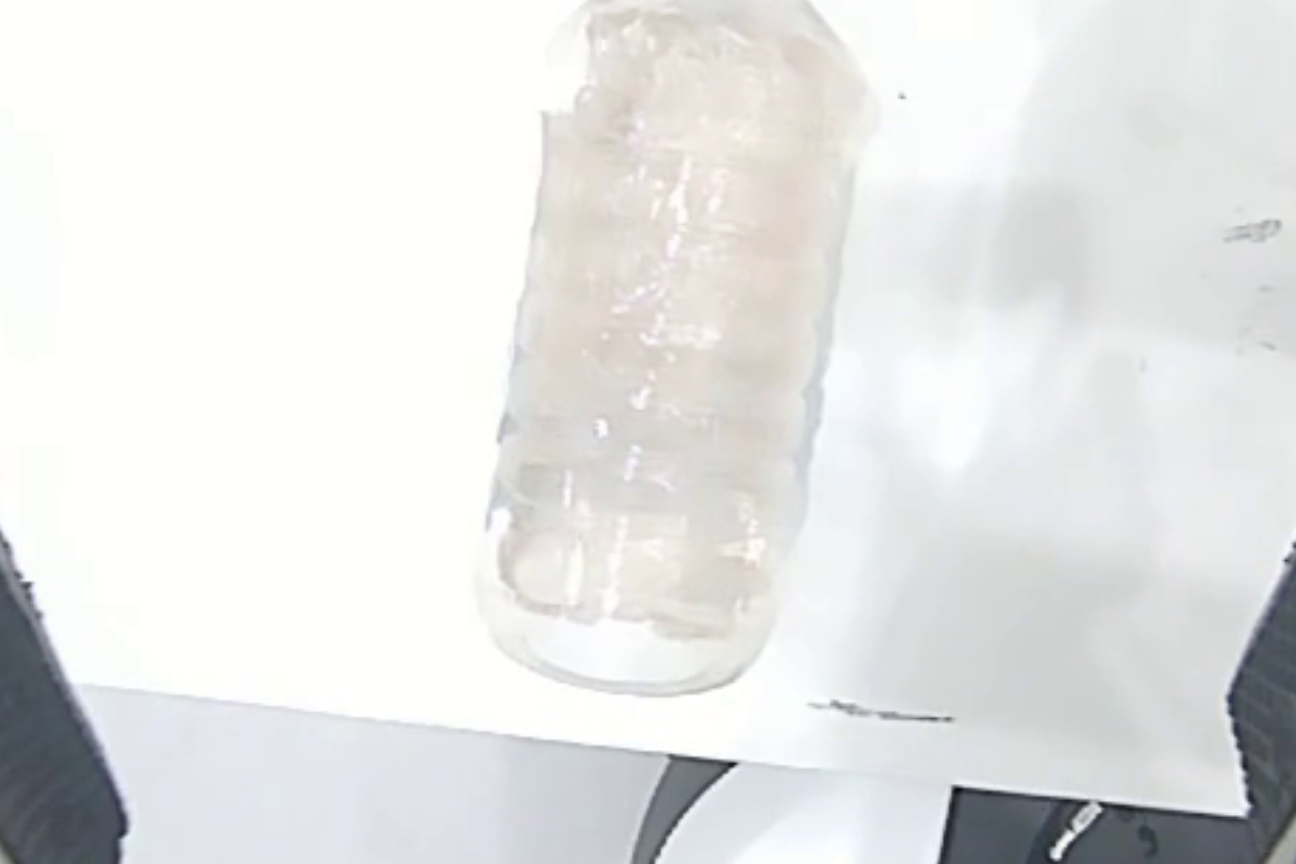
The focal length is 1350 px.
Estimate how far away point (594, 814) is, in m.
1.035
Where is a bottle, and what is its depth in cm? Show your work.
Position in the image: (698, 105)
Edges: (535, 229), (837, 269)
Span in pixels = sqrt((837 - 535)^2 + (269 - 229)^2) = 305 px
Physical span ≈ 6.4 cm
Distance = focal length * physical span / span in pixels = 1350 * 6.4 / 305 = 28.3 cm
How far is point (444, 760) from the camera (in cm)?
103.3
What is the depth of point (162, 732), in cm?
103.9
